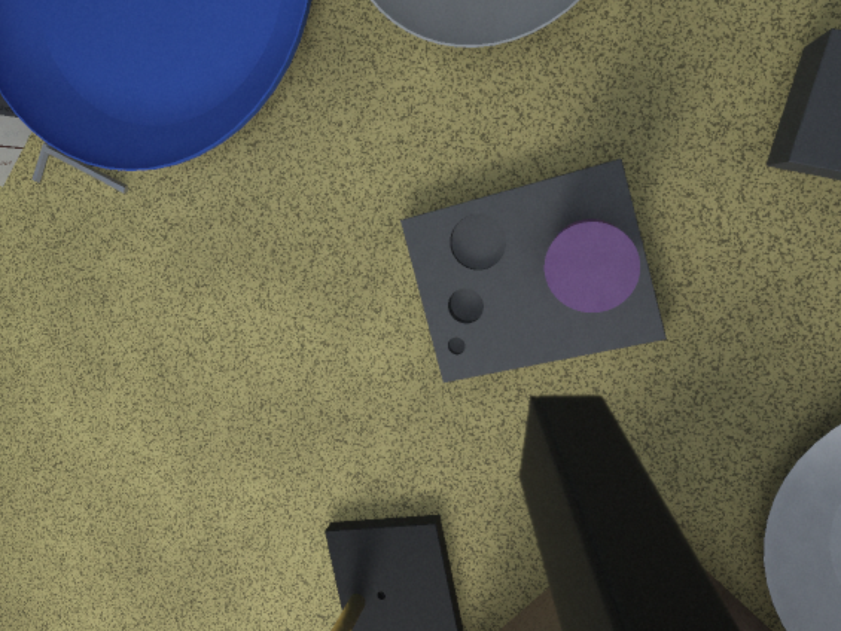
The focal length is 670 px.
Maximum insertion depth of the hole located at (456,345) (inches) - 0.2 in
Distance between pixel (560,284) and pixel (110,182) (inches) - 11.1 in
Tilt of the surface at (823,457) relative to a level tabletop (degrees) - 28 deg
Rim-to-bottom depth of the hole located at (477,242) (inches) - 0.2 in
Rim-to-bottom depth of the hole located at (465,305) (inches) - 0.3 in
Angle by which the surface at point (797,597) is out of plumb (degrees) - 63 deg
